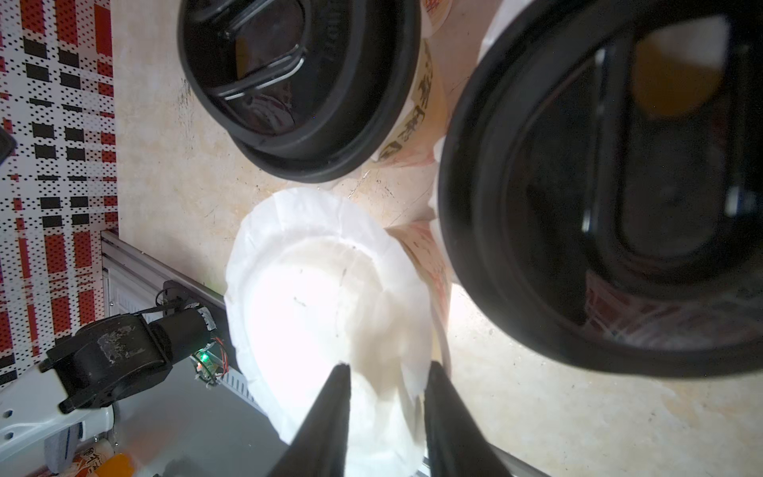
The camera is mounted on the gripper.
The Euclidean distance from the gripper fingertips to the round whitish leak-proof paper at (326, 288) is 4.1 cm.
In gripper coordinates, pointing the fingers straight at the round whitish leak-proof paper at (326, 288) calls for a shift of 2.4 cm left and 2.1 cm up.
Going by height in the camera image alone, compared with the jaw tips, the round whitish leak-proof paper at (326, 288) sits higher.
